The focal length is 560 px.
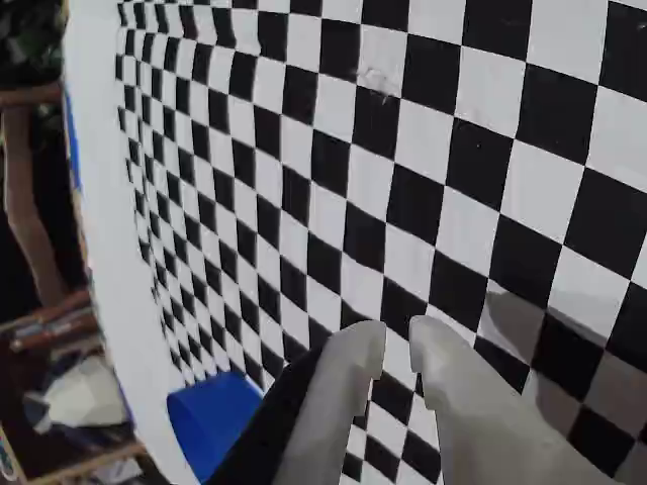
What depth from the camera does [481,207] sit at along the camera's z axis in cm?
14.6

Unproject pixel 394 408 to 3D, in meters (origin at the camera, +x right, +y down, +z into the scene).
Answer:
(0.012, 0.065, 0.204)

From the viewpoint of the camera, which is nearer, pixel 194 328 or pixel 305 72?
pixel 305 72

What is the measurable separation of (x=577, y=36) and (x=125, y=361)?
2.009 feet

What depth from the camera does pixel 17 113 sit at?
2.215 feet

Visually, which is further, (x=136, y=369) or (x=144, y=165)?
(x=136, y=369)

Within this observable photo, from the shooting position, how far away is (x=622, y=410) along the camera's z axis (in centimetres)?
12.6

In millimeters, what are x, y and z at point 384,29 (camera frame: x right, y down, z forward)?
(6, -62, 154)

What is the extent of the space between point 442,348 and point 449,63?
77 mm

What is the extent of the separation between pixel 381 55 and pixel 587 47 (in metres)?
0.068

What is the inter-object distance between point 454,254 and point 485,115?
1.67 inches

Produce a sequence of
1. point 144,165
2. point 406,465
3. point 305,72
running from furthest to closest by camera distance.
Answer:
point 144,165 → point 406,465 → point 305,72

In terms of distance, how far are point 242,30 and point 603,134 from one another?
0.156m

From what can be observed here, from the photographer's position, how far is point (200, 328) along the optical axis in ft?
1.124

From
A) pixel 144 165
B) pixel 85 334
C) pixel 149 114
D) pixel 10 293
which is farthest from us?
pixel 85 334

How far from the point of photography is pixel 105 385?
122.0 cm

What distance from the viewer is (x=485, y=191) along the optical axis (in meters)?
0.144

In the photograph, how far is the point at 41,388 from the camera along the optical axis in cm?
118.2

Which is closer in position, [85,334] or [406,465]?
[406,465]

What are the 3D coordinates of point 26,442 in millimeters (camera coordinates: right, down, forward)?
(-882, 535, 1085)

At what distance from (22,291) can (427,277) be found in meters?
1.216

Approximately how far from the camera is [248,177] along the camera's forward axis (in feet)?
0.778

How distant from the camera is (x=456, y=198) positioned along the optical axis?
15.2cm
